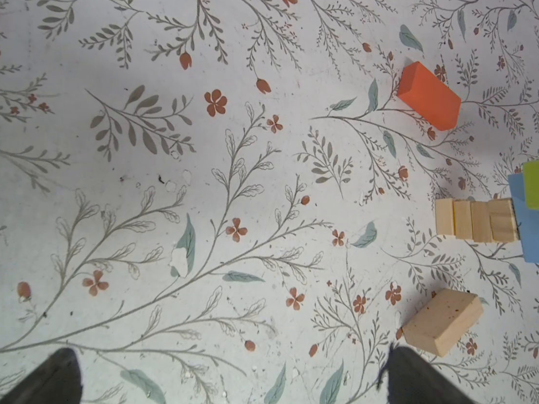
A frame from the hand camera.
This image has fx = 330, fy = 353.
Measure how far the red-orange block seen at x=425, y=93 is from the gripper's fingertips. I need it in cm. A rough figure will do. Number only.
=> 28
If the end effector travels 6.2 cm straight along where it's pointed, does it stop short of the plain wood block seen at x=451, y=313? Answer yes or no.
=> yes
Compute the lateral displacement of the plain wood block seen at x=451, y=313 from the center of the fingertips. I need it in cm. A rough figure will do. Number only. Use signs: + is right.
=> +17
